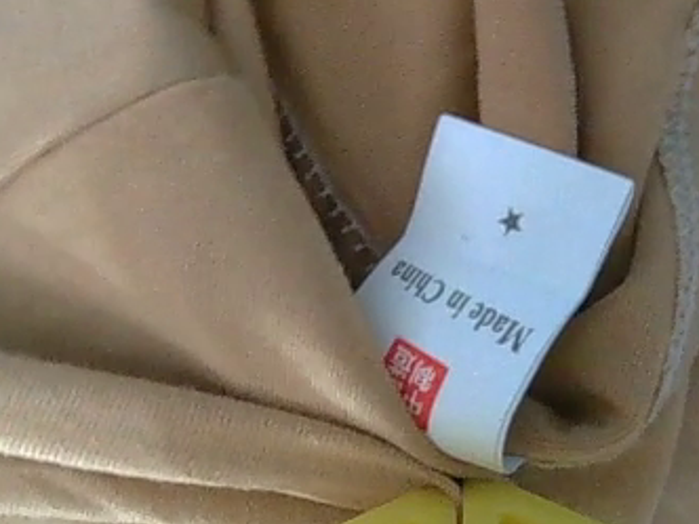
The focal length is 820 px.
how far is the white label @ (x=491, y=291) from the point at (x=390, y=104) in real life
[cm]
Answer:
roughly 2.6 centimetres
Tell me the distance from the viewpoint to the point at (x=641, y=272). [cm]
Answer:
Approximately 8.8 centimetres.
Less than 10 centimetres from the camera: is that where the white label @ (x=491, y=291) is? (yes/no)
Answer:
Yes
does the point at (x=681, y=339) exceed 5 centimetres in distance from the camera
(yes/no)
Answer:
Yes
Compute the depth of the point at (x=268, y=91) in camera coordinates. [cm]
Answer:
Roughly 9.4 centimetres.
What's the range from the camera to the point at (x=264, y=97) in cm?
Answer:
It's 9.3 centimetres away.
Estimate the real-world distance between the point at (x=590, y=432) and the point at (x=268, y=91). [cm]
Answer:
Around 5.2 centimetres.
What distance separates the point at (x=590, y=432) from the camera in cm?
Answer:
8.6 centimetres, roughly.
